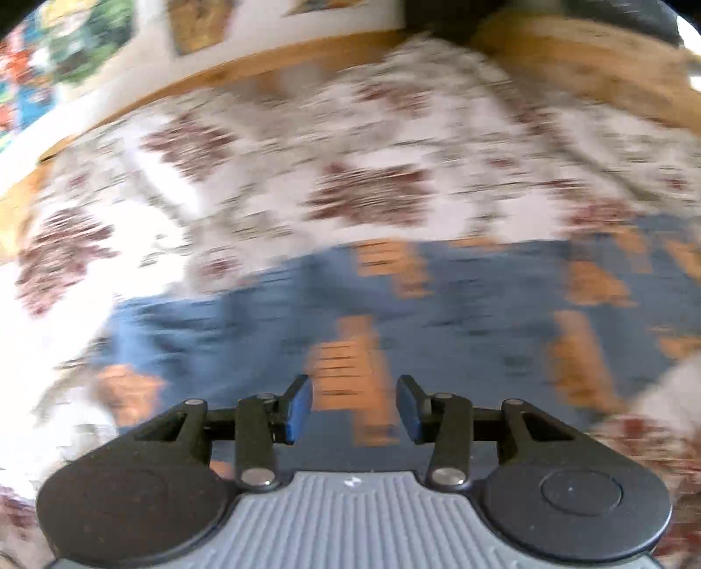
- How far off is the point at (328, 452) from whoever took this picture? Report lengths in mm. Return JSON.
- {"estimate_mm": 174}
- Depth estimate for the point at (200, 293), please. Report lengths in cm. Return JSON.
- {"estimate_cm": 28.3}
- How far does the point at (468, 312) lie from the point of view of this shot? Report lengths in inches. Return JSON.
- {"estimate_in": 8.9}
